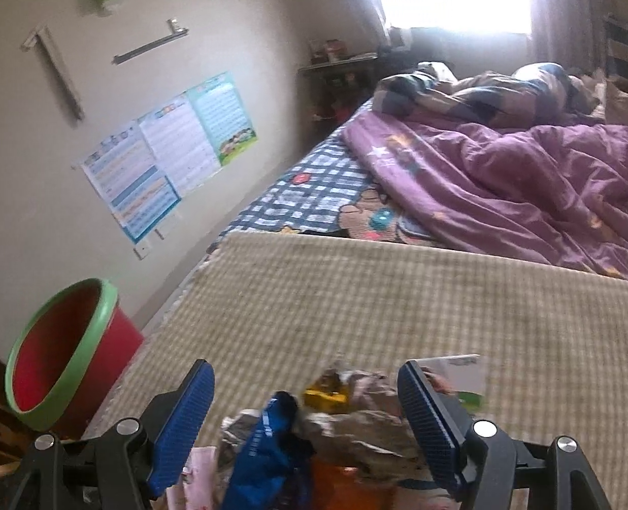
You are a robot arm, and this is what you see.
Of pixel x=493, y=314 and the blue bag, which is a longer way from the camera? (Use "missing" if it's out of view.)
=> pixel x=493, y=314
